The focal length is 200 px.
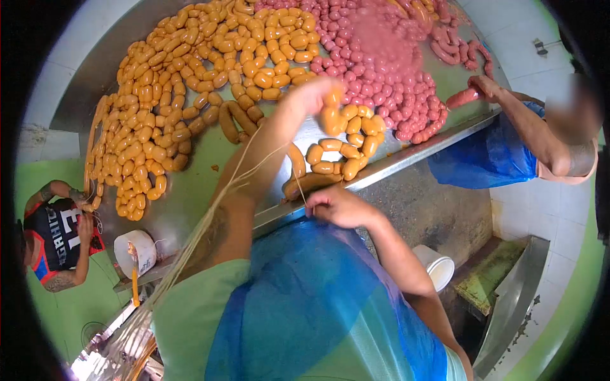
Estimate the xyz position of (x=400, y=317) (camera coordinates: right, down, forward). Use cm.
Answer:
(11.6, 16.3, 20.4)

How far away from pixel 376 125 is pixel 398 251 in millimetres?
345

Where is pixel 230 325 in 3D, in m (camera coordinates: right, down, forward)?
(-0.070, 0.110, 0.126)

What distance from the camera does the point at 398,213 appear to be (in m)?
1.434

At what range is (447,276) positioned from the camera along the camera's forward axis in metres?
1.222

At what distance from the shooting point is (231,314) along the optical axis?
0.135 m

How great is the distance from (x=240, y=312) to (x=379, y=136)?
1.695ft

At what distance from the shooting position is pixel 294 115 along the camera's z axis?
35.8 cm

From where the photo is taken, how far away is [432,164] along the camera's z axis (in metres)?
1.020

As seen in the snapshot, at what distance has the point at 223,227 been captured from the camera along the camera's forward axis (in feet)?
0.751

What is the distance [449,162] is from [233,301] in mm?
1171

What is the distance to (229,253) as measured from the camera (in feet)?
0.663

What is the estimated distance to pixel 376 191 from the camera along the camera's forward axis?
4.509 feet

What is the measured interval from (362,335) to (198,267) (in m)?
0.188

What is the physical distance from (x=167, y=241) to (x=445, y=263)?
1.742 metres

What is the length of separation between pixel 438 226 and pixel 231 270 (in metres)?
1.819

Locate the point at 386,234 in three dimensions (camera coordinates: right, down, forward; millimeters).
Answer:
(138, 74, 349)

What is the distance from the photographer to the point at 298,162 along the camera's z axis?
1.683 feet
